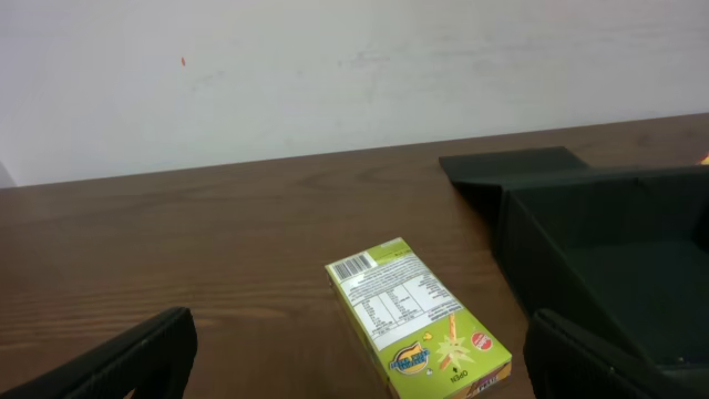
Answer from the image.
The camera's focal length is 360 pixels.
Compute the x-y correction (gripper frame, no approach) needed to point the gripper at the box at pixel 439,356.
right: 2.2 inches, down: 5.1 inches

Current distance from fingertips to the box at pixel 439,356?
6.8 inches

